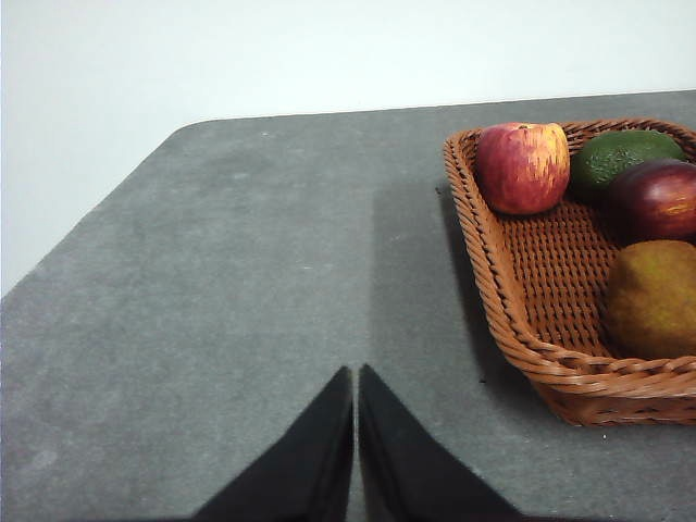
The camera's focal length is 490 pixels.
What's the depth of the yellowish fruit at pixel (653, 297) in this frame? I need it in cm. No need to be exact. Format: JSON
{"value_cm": 24}
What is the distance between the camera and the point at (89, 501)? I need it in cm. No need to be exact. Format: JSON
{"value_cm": 23}
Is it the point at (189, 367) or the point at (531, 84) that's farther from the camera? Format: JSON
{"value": "point at (531, 84)"}
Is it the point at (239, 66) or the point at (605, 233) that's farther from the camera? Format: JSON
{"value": "point at (239, 66)"}
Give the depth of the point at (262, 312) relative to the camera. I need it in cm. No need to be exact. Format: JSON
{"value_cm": 33}
